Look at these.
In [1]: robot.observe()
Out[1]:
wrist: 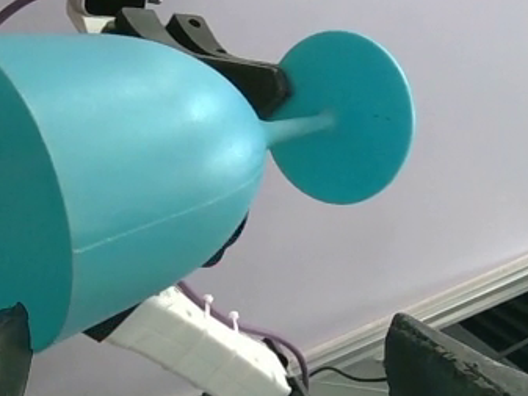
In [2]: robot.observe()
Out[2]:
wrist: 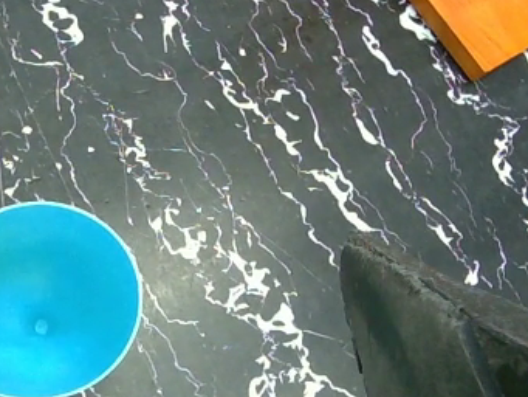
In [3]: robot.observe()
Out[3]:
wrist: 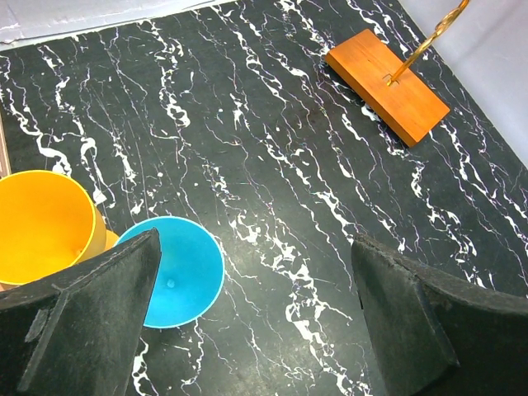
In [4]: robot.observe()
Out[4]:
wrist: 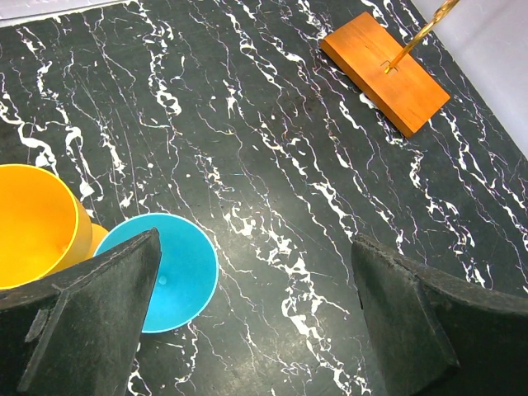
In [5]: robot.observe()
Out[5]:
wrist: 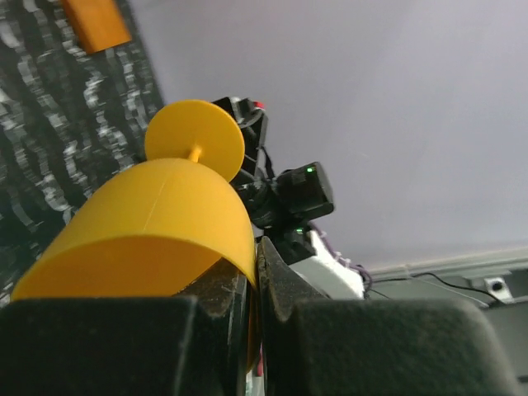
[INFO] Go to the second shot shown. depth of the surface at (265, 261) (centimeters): 45.4
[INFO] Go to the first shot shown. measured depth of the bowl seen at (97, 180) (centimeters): 13.2
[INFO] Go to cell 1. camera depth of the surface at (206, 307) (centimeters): 50.0
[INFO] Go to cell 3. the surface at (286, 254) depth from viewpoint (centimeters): 43.3
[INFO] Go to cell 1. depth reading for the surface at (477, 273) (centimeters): 96.8
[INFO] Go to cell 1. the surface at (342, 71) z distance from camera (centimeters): 27.2
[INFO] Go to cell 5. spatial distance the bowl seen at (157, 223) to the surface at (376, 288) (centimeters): 83.3
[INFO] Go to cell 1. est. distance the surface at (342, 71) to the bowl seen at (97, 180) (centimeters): 16.5
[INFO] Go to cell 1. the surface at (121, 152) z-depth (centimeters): 13.8
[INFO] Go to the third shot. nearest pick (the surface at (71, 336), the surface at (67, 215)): surface at (71, 336)
